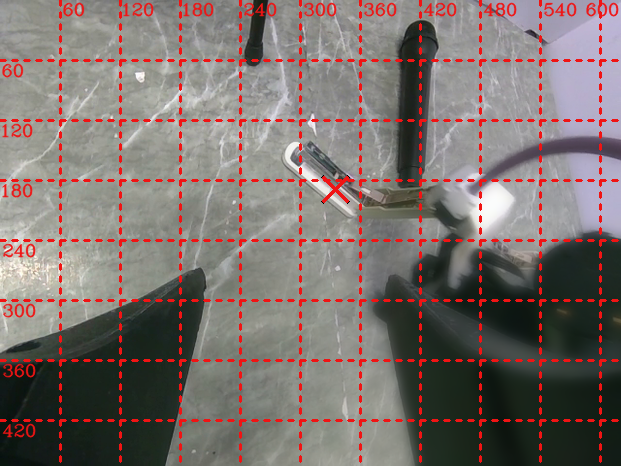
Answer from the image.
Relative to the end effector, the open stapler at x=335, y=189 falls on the right.
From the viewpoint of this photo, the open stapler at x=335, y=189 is 394 mm away.
